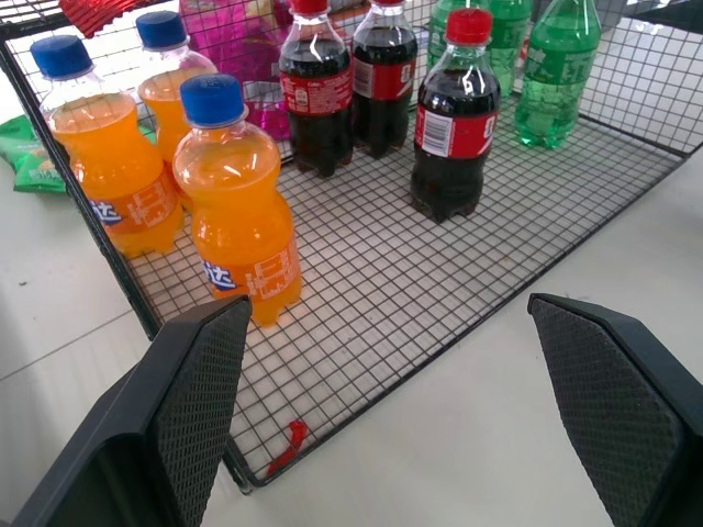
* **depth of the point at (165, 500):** 6.4 cm
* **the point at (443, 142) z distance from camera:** 32.1 cm
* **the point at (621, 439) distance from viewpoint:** 7.1 cm
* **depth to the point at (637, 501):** 6.7 cm
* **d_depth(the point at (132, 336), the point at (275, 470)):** 7.1 cm
